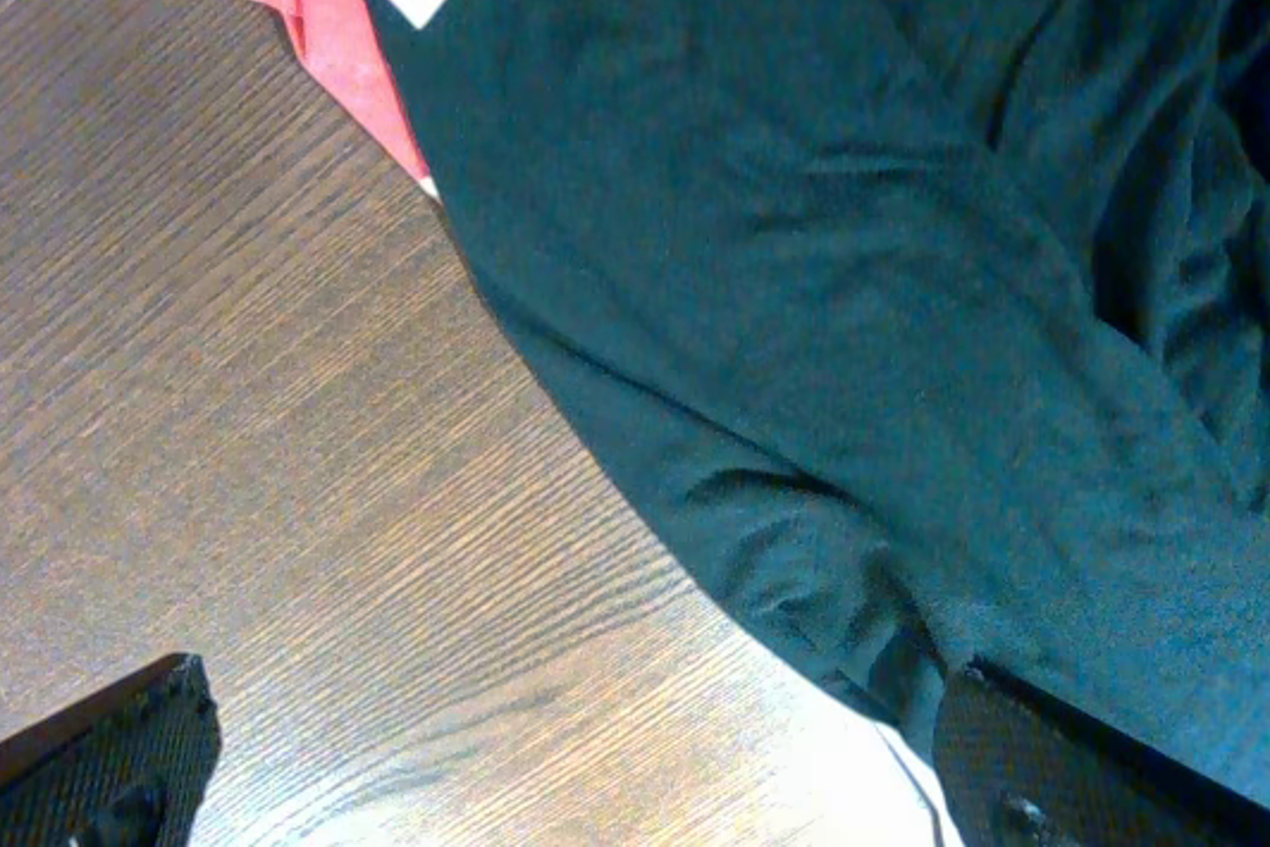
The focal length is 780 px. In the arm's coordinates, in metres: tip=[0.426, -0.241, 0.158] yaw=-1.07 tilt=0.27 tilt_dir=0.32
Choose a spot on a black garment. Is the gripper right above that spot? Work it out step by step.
Black garment: pixel (894, 261)
Where the gripper would land: (553, 438)
Gap right in the picture ~ 0.107 m
Gap up in the picture ~ 0.059 m
Picture right, in the arm's axes = (cos(yaw), sin(yaw)) = (cos(-1.07), sin(-1.07)) = (0.480, -0.877)
Picture up, in the arm's axes = (-sin(yaw), cos(yaw)) = (0.877, 0.480)
Move = gap right * picture right + gap up * picture up = 0.107 * (0.480, -0.877) + 0.059 * (0.877, 0.480) = (0.103, -0.066) m
Goal = tip + move = (0.426, -0.241) + (0.103, -0.066) = (0.529, -0.307) m
Length of the move = sqrt(0.103**2 + (-0.066)**2) = 0.122 m
Lined up (within 0.02 m)? 0.122 >= 0.02, so no
